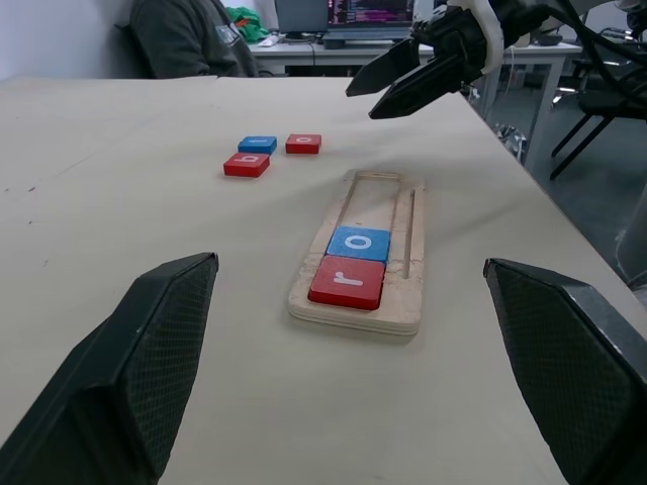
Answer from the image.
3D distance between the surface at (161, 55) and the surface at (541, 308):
99.4 cm
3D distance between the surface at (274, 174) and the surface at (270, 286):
15.3 cm
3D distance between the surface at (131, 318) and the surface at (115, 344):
0.6 cm
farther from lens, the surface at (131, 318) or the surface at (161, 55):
the surface at (161, 55)
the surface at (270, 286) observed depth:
20.0 cm
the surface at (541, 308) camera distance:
7.7 cm
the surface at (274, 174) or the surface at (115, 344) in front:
the surface at (115, 344)
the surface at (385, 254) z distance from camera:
21.0 cm
